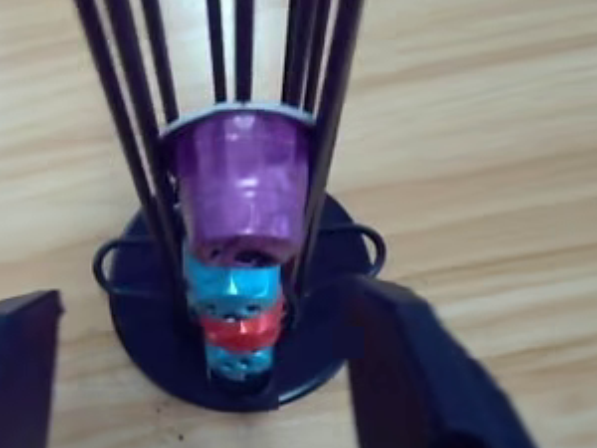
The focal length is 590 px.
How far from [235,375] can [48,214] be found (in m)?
0.12

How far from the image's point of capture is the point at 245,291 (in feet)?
0.46

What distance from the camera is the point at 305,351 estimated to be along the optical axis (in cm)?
23.1

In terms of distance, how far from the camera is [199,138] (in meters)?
0.12

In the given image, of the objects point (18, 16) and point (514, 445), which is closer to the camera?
point (514, 445)

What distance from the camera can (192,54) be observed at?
30.7 centimetres

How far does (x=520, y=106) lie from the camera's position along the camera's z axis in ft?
1.00

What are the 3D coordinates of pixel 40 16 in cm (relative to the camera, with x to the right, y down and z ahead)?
(-13.5, -10.9, 31.3)

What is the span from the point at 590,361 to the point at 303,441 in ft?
0.38

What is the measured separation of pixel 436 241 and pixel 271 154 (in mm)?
165

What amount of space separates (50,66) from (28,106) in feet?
0.08

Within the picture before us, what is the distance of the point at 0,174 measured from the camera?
0.27 metres

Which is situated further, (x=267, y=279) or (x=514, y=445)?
(x=267, y=279)

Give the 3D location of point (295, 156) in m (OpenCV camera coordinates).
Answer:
(-0.001, -0.013, 0.123)

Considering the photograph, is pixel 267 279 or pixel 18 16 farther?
pixel 18 16

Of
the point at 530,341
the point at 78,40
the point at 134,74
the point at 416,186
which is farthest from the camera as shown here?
the point at 78,40

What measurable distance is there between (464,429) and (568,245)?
218 millimetres

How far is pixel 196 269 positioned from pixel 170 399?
10.7cm

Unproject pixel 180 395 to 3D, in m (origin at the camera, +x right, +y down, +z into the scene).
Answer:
(-0.046, 0.067, 0.223)

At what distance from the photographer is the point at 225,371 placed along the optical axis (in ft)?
0.67

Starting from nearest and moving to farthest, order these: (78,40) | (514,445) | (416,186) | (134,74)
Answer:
(514,445), (134,74), (416,186), (78,40)

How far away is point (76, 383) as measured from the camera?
0.744 feet

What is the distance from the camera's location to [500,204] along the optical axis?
0.917ft
